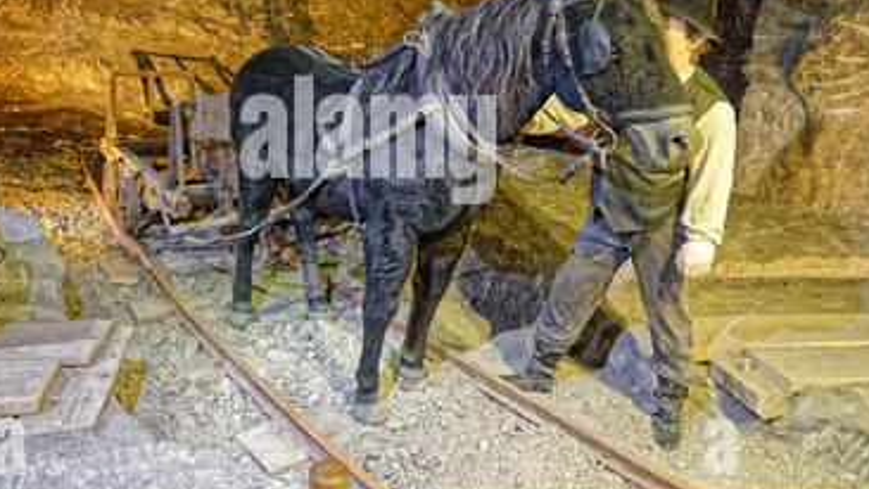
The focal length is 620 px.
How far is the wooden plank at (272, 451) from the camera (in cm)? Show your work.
Edges: (252, 426), (295, 468)
Real size: about 31.0 cm
Apparent size = sqrt((295 - 252)^2 + (468 - 426)^2) = 60 px
Depth = focal length * real size / apparent size = 620 * 31.0 / 60 = 320.3 cm
